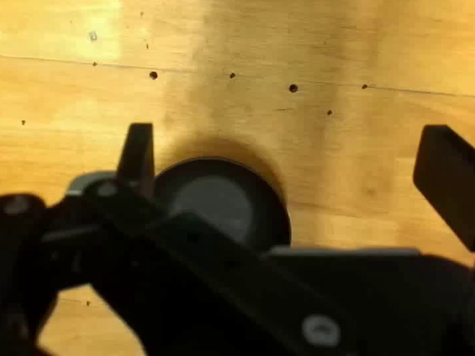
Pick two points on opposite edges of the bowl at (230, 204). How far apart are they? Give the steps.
Physical span ≈ 15.2 cm
Opposite edges: (164, 170), (290, 225)
Span in the image = sqrt((290 - 164)^2 + (225 - 170)^2) = 137 px
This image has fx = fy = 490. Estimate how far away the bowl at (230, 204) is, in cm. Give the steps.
Distance = focal length * physical span / span in the image = 490 * 15.2 / 137 = 54.4 cm
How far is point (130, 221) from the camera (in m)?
0.101
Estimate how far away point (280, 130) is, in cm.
55.2
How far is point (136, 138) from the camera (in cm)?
14.6
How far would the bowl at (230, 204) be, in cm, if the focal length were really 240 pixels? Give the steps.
Distance = focal length * physical span / span in the image = 240 * 15.2 / 137 = 26.6 cm
